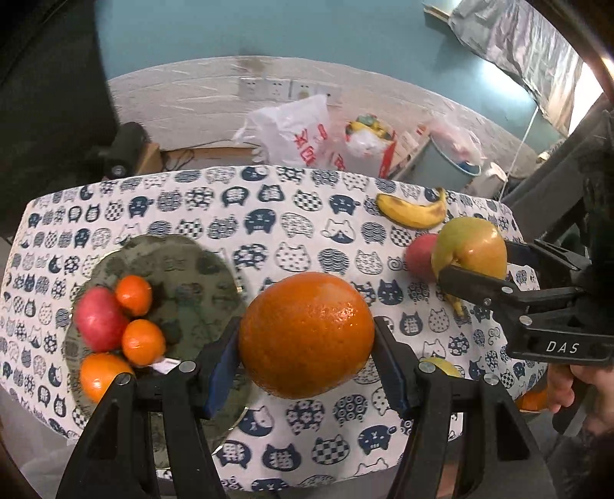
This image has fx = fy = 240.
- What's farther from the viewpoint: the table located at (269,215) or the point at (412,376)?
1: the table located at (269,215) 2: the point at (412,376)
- 1
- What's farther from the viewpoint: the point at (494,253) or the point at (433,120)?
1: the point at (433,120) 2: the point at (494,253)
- 1
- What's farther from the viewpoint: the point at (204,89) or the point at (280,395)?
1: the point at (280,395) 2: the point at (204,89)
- 2
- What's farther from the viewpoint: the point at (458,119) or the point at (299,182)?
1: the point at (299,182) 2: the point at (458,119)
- 2
